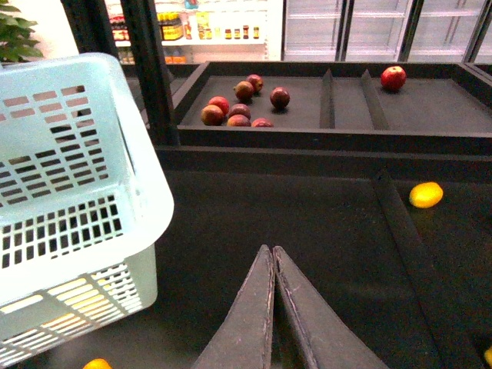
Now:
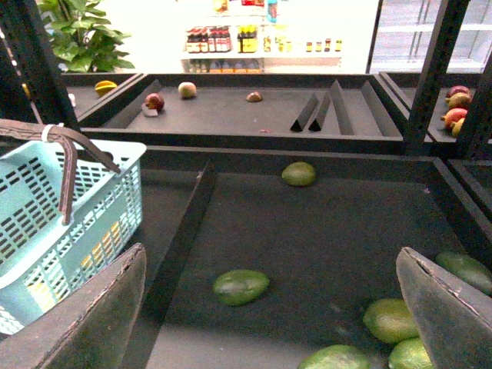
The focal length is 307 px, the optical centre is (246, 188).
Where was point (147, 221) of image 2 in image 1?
hidden
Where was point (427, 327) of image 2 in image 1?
on the gripper
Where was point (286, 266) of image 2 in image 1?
hidden
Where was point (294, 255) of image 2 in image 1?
hidden
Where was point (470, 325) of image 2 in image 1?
on the gripper
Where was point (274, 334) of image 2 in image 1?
out of view
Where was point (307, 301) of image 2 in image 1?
hidden
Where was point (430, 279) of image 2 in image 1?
on the gripper
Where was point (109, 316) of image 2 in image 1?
on the gripper
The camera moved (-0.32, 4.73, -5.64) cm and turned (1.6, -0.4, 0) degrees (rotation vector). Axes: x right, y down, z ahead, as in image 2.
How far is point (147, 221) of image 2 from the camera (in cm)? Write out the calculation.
In image 1: hidden, so can't triangulate
Estimated depth ≈ 72.7 cm
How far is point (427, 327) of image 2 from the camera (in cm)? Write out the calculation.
In image 1: it moves with the camera, so can't triangulate
Estimated depth ≈ 8.5 cm
